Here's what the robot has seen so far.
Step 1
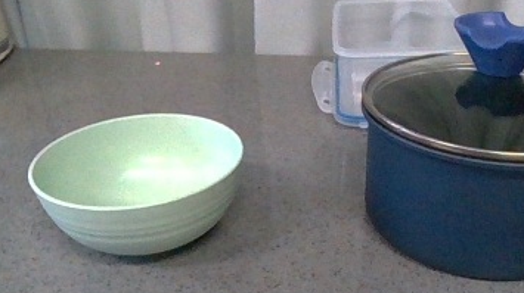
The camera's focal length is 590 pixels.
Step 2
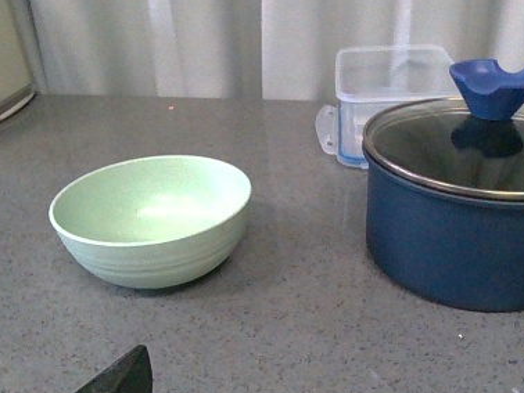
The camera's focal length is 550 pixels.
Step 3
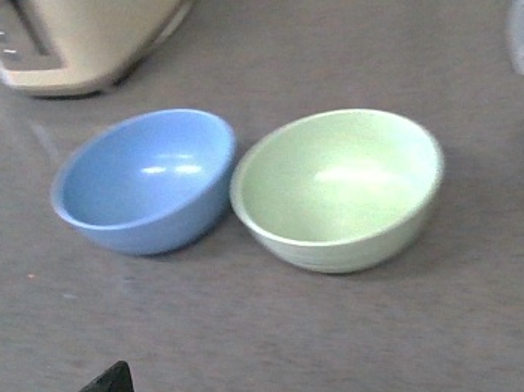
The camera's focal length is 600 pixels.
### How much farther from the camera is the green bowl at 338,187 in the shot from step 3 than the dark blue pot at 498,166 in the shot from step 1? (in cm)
11.1 cm

